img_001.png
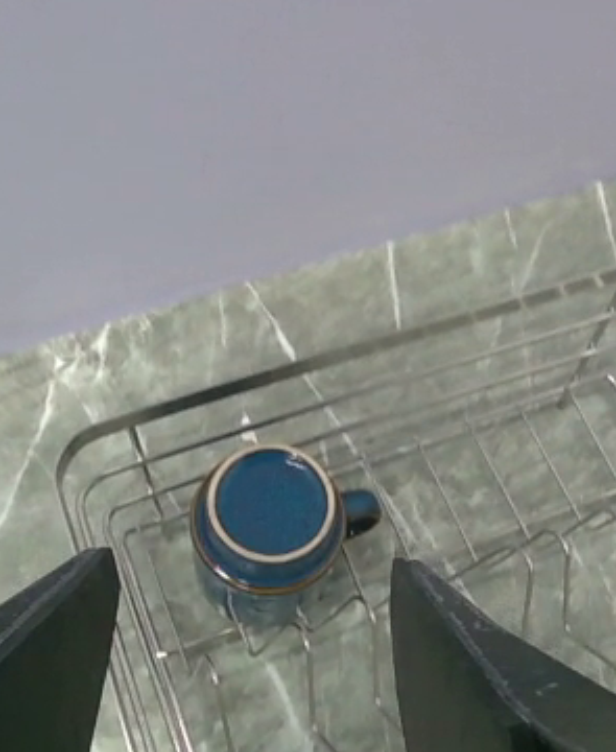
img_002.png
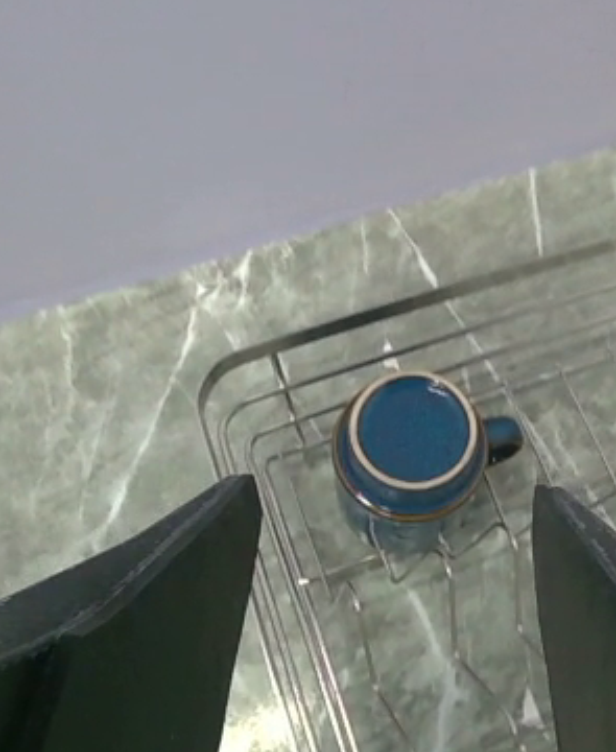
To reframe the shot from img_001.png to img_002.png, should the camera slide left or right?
left
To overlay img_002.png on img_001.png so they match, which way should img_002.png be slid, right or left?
left
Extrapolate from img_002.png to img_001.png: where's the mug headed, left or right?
left
